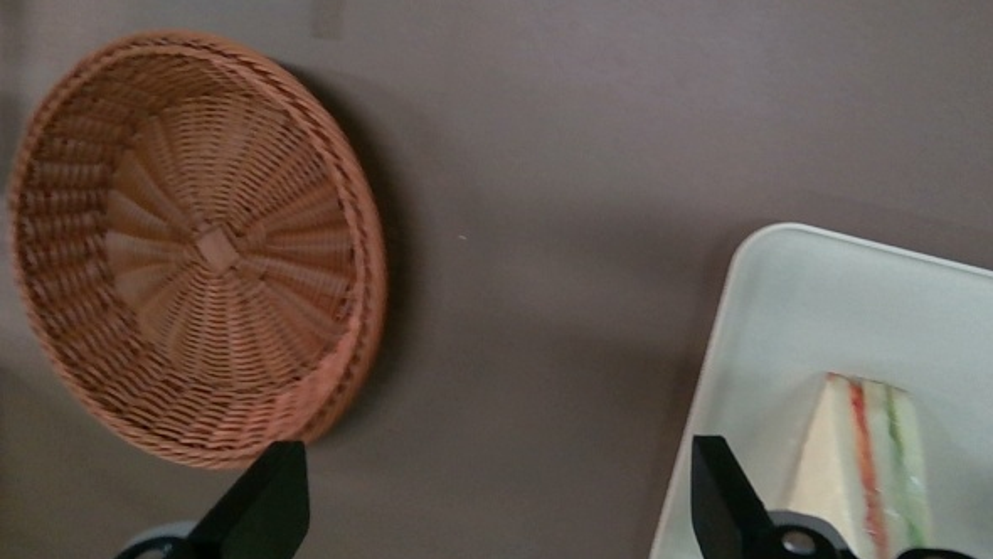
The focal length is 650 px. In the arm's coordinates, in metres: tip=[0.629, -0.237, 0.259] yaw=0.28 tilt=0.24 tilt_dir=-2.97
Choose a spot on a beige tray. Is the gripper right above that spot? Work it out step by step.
Beige tray: at (790, 319)
Spot straight below the gripper: (619, 234)
Offset right in the image: about 0.103 m
Offset up in the image: about -0.047 m
Image right, in the arm's axes = (cos(yaw), sin(yaw)) = (cos(0.28), sin(0.28)) = (0.961, 0.276)
Image up, in the arm's axes = (-sin(yaw), cos(yaw)) = (-0.276, 0.961)
Move = offset right * image right + offset up * image up = 0.103 * (0.961, 0.276) + (-0.047) * (-0.276, 0.961) = (0.112, -0.017) m
Target = tip + move = (0.629, -0.237) + (0.112, -0.017) = (0.741, -0.254) m
Length of the move = sqrt(0.112^2 + (-0.017)^2) = 0.113 m
Lined up (within 0.02 m)? 0.113 >= 0.02, so no
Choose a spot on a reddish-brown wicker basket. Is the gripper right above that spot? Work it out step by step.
Reddish-brown wicker basket: at (196, 250)
Spot straight below the gripper: (619, 234)
Offset right in the image: about -0.310 m
Offset up in the image: about -0.018 m
Image right, in the arm's axes = (cos(yaw), sin(yaw)) = (cos(0.28), sin(0.28)) = (0.961, 0.276)
Image up, in the arm's axes = (-sin(yaw), cos(yaw)) = (-0.276, 0.961)
Move = offset right * image right + offset up * image up = -0.310 * (0.961, 0.276) + (-0.018) * (-0.276, 0.961) = (-0.293, -0.103) m
Target = tip + move = (0.629, -0.237) + (-0.293, -0.103) = (0.336, -0.340) m
Length of the move = sqrt((-0.293)^2 + (-0.103)^2) = 0.311 m
Lined up (within 0.02 m)? 0.311 >= 0.02, so no
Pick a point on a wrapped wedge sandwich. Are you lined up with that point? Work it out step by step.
Wrapped wedge sandwich: at (865, 465)
Spot straight below the gripper: (619, 234)
Offset right in the image: about 0.140 m
Offset up in the image: about -0.115 m
Image right, in the arm's axes = (cos(yaw), sin(yaw)) = (cos(0.28), sin(0.28)) = (0.961, 0.276)
Image up, in the arm's axes = (-sin(yaw), cos(yaw)) = (-0.276, 0.961)
Move = offset right * image right + offset up * image up = 0.140 * (0.961, 0.276) + (-0.115) * (-0.276, 0.961) = (0.166, -0.072) m
Target = tip + move = (0.629, -0.237) + (0.166, -0.072) = (0.795, -0.309) m
Length of the move = sqrt(0.166^2 + (-0.072)^2) = 0.181 m
Lined up (within 0.02 m)? 0.181 >= 0.02, so no
